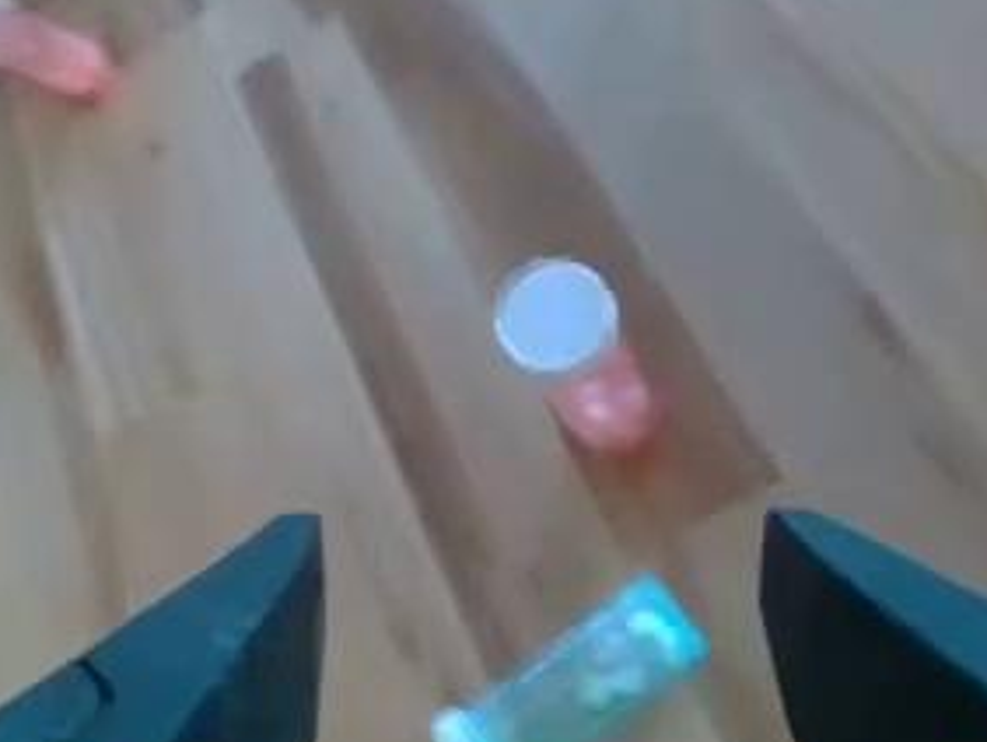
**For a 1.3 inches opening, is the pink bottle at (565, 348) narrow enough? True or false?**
true

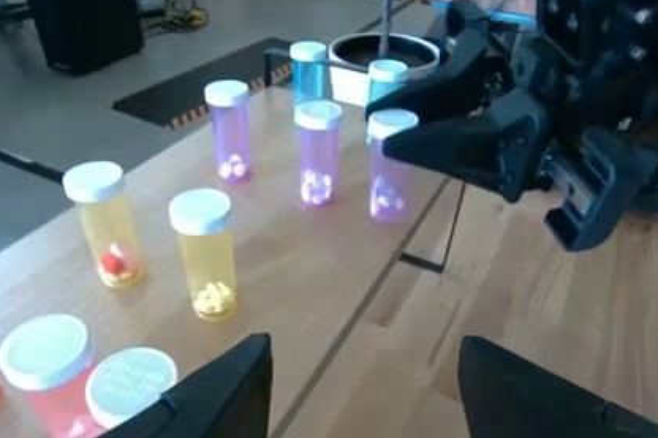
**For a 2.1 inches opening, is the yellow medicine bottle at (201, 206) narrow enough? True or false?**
true

